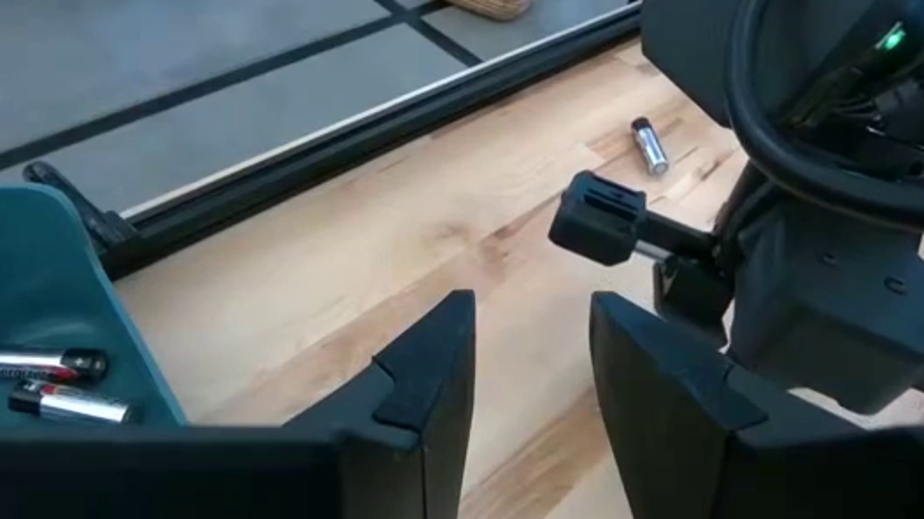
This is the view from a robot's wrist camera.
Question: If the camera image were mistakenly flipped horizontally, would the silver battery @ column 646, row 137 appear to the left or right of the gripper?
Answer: Left

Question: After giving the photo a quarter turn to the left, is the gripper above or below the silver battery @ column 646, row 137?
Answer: Below

